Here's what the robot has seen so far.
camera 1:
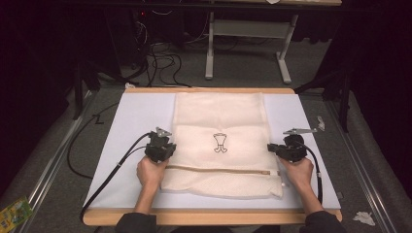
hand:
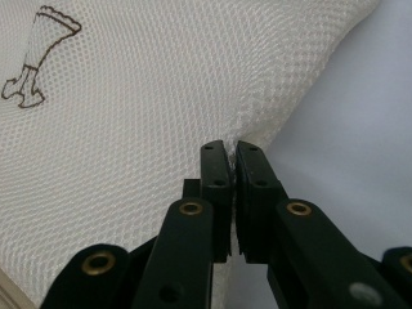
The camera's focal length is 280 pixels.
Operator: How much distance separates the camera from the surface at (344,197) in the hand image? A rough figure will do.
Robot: about 131 millimetres
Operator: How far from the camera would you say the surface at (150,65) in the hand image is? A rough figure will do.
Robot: about 171 millimetres
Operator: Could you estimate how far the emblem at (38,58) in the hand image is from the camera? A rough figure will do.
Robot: about 190 millimetres
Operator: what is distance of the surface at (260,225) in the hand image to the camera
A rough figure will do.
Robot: about 76 millimetres
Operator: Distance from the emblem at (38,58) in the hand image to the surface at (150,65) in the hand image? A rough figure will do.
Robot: about 84 millimetres
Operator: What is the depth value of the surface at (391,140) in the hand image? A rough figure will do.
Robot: about 137 millimetres
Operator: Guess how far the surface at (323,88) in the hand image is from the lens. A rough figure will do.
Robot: about 160 millimetres
